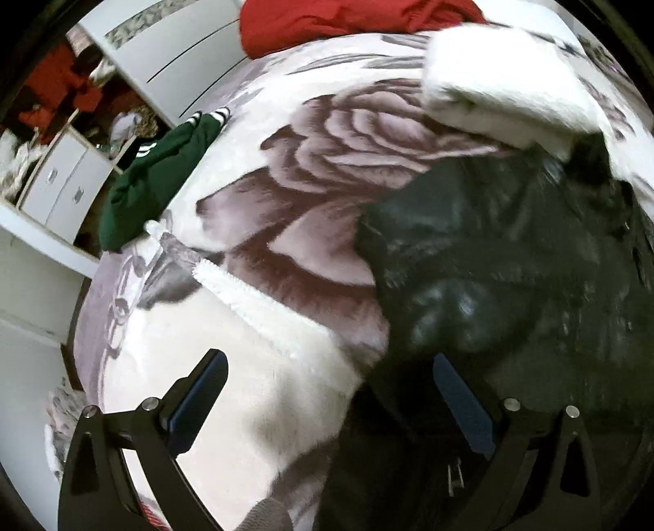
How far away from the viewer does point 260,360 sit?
21.4cm

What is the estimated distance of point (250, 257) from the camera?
0.250 m

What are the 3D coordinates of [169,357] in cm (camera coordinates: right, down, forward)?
(-19.2, 10.3, 25.3)

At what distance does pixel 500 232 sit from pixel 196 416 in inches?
8.98

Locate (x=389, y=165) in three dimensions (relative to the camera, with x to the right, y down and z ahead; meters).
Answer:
(0.064, -0.112, 0.245)

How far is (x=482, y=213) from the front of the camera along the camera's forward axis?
0.181 metres

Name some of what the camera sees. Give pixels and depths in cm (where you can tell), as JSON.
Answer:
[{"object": "green garment", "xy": [158, 171], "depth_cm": 36.7}, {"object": "white fluffy garment", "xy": [502, 85]}, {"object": "floral blanket", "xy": [327, 171], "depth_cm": 26.9}, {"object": "black leather jacket", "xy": [511, 286]}]

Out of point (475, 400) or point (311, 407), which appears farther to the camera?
point (311, 407)

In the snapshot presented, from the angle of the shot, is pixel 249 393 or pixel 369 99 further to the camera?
pixel 369 99

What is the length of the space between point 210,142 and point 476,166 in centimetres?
46.8

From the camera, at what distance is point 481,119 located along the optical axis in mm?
211

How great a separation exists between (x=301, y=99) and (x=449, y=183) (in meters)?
0.329

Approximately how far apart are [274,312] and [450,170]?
204 millimetres

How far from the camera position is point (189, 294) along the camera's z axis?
0.276 meters

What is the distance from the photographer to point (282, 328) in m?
0.206

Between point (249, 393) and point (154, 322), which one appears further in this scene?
point (154, 322)

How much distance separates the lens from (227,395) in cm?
21.3

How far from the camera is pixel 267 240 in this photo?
25.2cm
